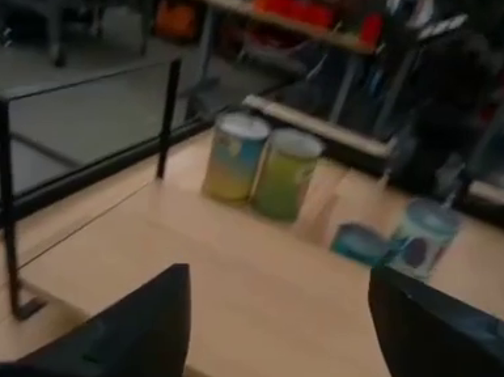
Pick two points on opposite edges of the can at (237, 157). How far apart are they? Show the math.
Real size ~ 6.2 cm
Edges: (211, 150), (259, 164)
Size in the image = sqrt((259 - 211)**2 + (164 - 150)**2) = 50 px
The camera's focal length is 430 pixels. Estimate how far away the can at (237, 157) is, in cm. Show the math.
Depth = focal length * real size / size in the image = 430 * 6.2 / 50 = 53.3 cm
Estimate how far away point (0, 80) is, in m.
2.893
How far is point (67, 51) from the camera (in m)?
3.682
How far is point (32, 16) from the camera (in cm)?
350.2
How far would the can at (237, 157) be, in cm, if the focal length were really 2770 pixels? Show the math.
Depth = focal length * real size / size in the image = 2770 * 6.2 / 50 = 343.5 cm
